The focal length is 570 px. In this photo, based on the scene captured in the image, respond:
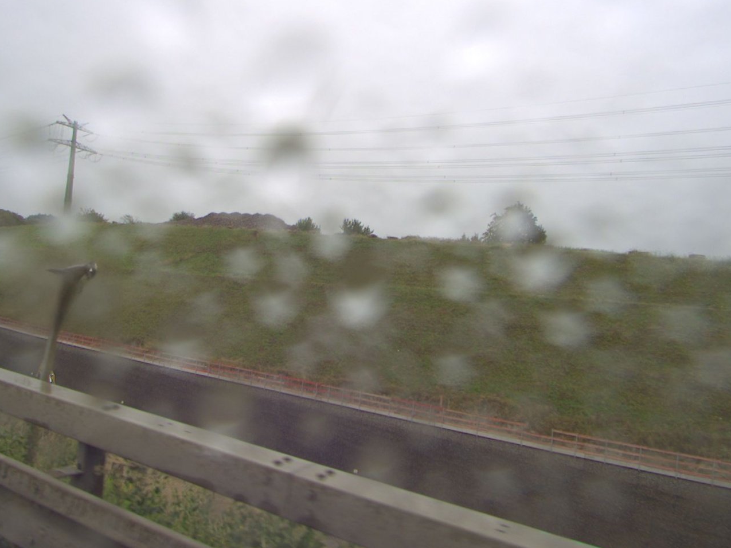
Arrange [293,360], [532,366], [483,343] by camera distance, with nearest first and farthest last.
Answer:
[532,366]
[483,343]
[293,360]

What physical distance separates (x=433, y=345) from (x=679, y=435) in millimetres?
19936

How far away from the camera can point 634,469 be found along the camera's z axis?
3608 centimetres

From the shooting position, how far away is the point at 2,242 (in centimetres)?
277

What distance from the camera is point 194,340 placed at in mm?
3282

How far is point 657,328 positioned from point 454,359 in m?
16.2

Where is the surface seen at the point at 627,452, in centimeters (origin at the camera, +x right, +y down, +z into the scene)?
(1589, 1059, 3620)

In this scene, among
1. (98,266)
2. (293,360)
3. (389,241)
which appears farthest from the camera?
(389,241)

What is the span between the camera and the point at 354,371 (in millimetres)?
51014

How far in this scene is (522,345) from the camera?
4996 cm

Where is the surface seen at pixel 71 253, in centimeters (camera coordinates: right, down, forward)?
(-167, -12, 305)

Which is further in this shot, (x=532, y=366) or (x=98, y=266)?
(x=532, y=366)

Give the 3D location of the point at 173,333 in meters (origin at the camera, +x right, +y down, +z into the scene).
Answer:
(-1.13, 0.33, 3.21)

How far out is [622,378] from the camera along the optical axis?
4426 centimetres

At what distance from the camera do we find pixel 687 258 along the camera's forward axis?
59874 millimetres

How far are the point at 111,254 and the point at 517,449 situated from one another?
130 ft

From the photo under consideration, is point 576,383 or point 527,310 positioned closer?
point 576,383

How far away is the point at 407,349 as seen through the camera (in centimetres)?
5250

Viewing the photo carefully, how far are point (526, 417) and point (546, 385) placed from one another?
3835mm

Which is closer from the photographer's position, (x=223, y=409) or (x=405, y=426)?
(x=405, y=426)

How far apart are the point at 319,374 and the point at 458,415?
1359cm

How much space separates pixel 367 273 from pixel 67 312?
224 feet

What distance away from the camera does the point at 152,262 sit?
323 centimetres
